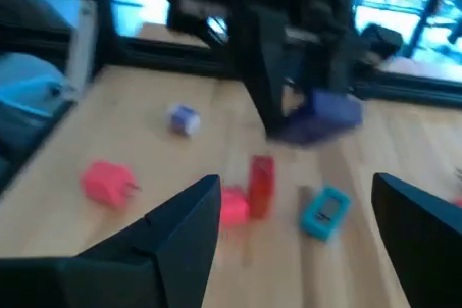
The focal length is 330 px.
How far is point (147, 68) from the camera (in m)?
0.56
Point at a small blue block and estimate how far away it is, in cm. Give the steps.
Location: (322, 216)
Edges: (311, 203), (338, 221)
Span in pixels = sqrt((338 - 311)**2 + (221 - 203)**2) = 32 px
Actual span ~ 3.5 cm
Depth = focal length * actual span / span in pixels = 330 * 3.5 / 32 = 36.1 cm
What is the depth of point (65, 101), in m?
0.47
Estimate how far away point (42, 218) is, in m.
0.33
